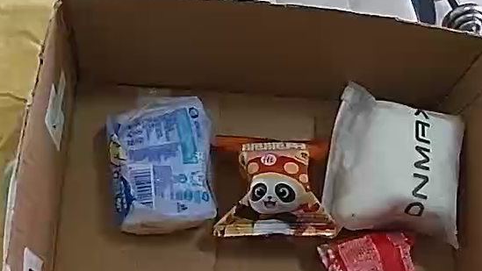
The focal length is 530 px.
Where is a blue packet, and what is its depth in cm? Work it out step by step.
Position in the image: (160, 162)
Edge pixels: (156, 97), (165, 233)
Size in the image = sqrt((165 - 156)**2 + (233 - 97)**2) = 136 px
Actual size ~ 10.5 cm
Depth = focal length * actual size / size in the image = 530 * 10.5 / 136 = 40.9 cm
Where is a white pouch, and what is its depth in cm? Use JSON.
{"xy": [395, 167], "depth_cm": 36.4}
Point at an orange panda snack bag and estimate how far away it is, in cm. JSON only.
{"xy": [274, 187], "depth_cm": 36.2}
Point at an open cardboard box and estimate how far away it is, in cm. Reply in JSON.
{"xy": [22, 244], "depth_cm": 30.9}
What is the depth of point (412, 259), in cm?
39.5
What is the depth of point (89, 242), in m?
0.40
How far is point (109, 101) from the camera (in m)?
0.44
